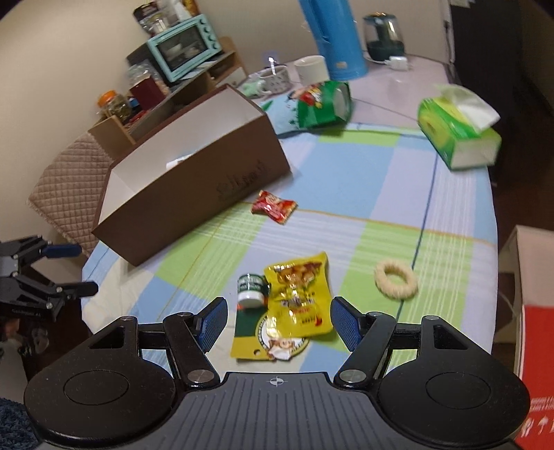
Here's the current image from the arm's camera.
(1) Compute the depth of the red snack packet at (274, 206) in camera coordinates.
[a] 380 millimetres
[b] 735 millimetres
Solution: [a]
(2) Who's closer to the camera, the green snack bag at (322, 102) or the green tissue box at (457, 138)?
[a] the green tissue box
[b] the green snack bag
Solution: [a]
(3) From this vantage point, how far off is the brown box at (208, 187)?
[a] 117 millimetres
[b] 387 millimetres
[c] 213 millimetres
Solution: [b]
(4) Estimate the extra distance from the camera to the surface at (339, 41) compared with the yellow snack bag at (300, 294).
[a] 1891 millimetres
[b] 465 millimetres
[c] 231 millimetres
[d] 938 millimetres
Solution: [c]
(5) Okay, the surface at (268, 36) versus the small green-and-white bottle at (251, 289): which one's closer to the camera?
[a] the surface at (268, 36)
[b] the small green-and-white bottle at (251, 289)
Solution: [b]
